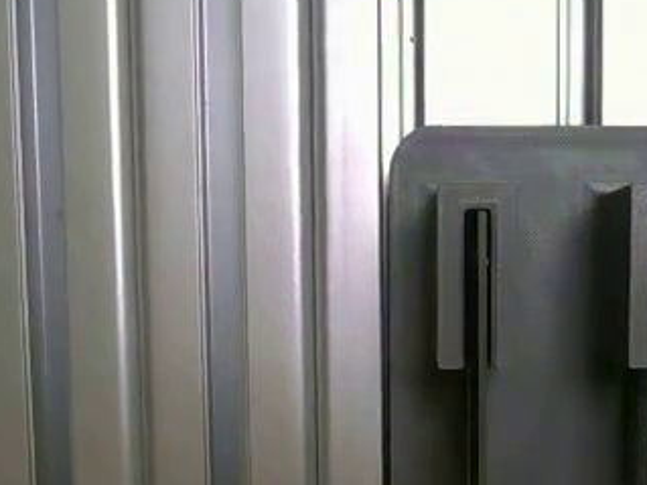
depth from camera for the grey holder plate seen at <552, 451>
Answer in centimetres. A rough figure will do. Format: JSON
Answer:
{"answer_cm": 16}
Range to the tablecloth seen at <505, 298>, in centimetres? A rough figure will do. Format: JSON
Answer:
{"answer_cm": null}
